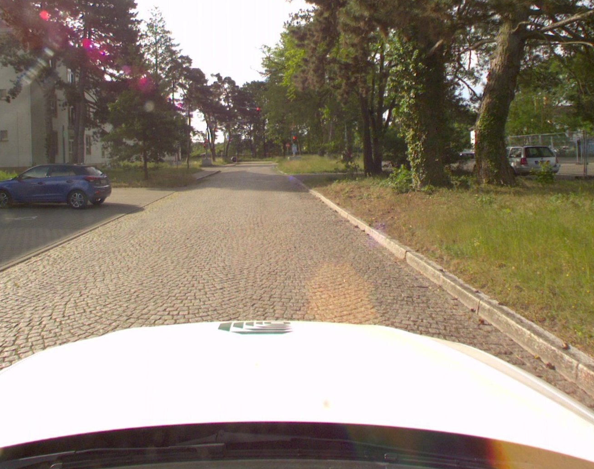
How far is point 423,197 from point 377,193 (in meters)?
1.51

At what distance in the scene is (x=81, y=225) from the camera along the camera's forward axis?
10.9 m

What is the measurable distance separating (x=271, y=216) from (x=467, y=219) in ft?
16.9

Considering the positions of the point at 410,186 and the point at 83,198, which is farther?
the point at 83,198

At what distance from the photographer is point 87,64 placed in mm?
31667

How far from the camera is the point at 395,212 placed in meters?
9.80

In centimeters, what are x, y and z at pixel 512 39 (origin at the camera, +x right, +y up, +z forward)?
(609, 550, 1257)

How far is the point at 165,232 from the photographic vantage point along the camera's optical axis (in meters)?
8.99

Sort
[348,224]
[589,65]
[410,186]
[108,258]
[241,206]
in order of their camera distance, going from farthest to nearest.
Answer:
[589,65] > [241,206] > [410,186] > [348,224] > [108,258]

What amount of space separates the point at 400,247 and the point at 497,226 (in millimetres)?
1378

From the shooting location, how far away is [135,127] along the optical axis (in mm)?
26580

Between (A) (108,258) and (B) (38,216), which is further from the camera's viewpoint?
(B) (38,216)

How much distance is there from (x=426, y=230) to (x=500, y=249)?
5.68 ft

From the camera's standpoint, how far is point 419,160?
38.2ft

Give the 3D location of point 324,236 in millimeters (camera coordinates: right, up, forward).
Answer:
(484, -6, 8452)

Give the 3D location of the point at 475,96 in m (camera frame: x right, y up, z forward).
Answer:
(7.12, 5.54, 18.01)

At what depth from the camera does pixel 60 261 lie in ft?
22.4

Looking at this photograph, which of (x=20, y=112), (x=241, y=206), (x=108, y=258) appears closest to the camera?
(x=108, y=258)

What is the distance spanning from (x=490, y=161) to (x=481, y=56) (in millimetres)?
7051

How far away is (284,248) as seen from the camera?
7356 mm

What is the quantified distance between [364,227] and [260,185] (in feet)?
44.8

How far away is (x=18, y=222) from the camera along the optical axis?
36.9 feet

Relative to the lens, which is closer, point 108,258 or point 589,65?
point 108,258
